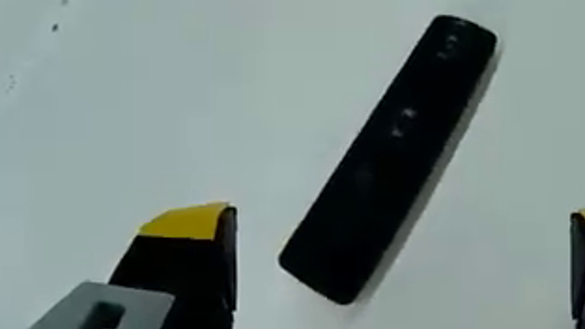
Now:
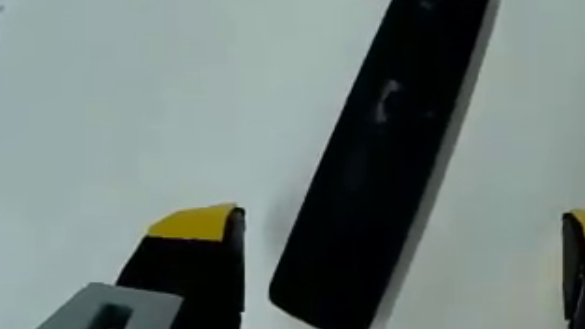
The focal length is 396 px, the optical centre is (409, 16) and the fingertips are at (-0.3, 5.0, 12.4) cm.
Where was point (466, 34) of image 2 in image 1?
[469, 80]
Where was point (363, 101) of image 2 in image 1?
[381, 121]
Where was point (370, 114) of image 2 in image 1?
[387, 130]
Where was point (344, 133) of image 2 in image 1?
[361, 147]
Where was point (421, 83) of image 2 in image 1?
[430, 112]
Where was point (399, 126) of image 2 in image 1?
[407, 144]
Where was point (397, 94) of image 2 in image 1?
[410, 119]
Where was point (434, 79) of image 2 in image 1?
[440, 110]
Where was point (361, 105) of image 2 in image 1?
[379, 124]
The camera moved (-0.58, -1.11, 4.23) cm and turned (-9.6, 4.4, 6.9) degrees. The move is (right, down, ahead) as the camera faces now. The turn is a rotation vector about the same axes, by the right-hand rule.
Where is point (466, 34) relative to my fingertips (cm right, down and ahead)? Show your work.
Same point in image 1: (469, 80)
Lens distortion: small
Without the rotation = (469, 80) rotated by (9.6, -4.4, -6.9) degrees = (441, 7)
Parallax in y = 7 - 34 = -27 px
Pixels from centre = 7 - 16 = -9 px
Depth = (focal length · move down - pixels from centre · move ahead) / parallax = (396 · (-1.11) - (-9) · 4.23) / (-27) = (-439.56 - (-38.07)) / (-27) = -401.49 / (-27) = 14.9 cm
Right of the camera = (x - centre x) · depth / focal length = (466 - 409) · 14.9 / 396 = 2.1 cm
Down from the camera = (y - centre y) · depth / focal length = (34 - 16) · 14.9 / 396 = 0.7 cm
From the fingertips = (right, down, depth) - fingertips = (2.1, 0.7, 14.9) - (-0.3, 5.0, 12.4) = (2.4, -4.3, 2.5) cm
Between the fingers? no
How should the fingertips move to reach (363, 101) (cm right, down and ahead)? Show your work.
Same point in image 1: (381, 121)
Lens distortion: small
Without the rotation = (381, 121) rotated by (9.6, -4.4, -6.9) degrees = (360, 57)
Parallax in y = 57 - 101 = -44 px
Pixels from centre = 57 - 16 = 41 px
Depth = (focal length · move down - pixels from centre · move ahead) / parallax = (396 · (-1.11) - 41 · 4.23) / (-44) = (-439.56 - 173.43) / (-44) = -612.99 / (-44) = 13.9 cm
Right of the camera = (x - centre x) · depth / focal length = (363 - 409) · 13.9 / 396 = -1.6 cm
Down from the camera = (y - centre y) · depth / focal length = (101 - 16) · 13.9 / 396 = 3.0 cm
From the fingertips = (right, down, depth) - fingertips = (-1.6, 3.0, 13.9) - (-0.3, 5.0, 12.4) = (-1.3, -2.0, 1.5) cm
Between the fingers? no
